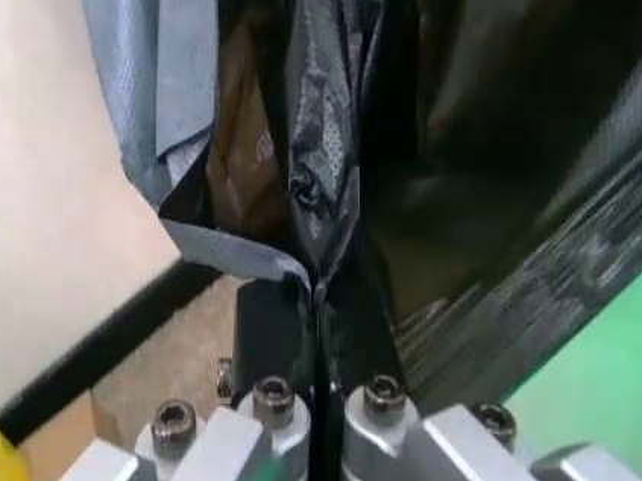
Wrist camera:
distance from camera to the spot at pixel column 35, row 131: 469 millimetres
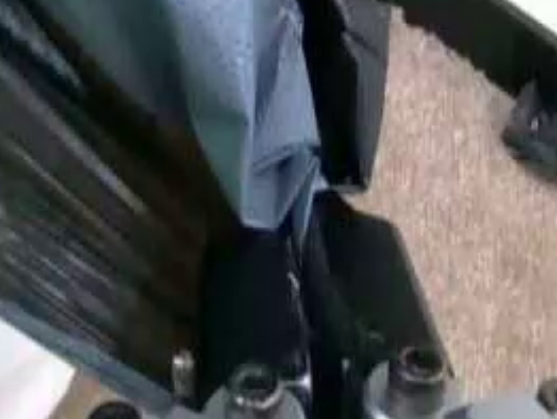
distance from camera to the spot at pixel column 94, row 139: 117 millimetres
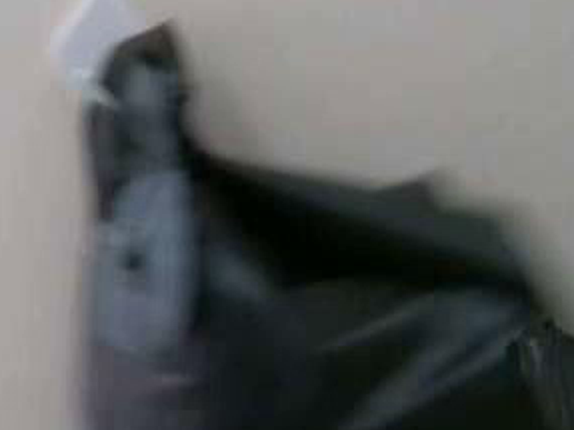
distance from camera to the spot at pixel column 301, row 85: 341 millimetres
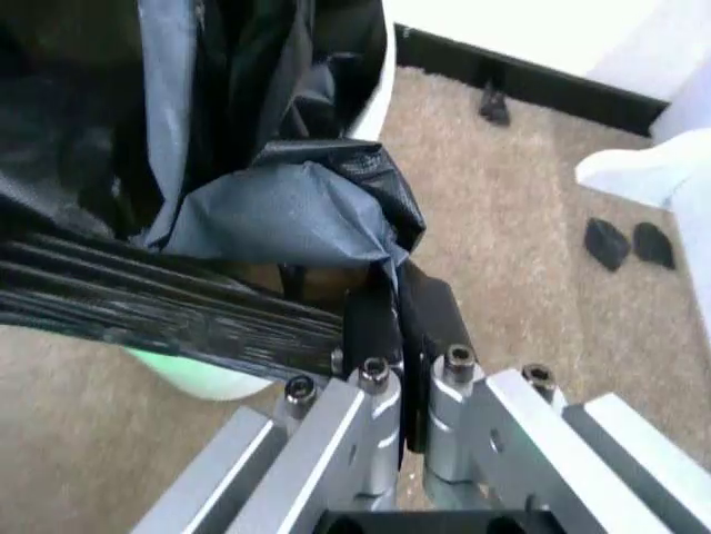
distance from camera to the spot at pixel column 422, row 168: 534 millimetres
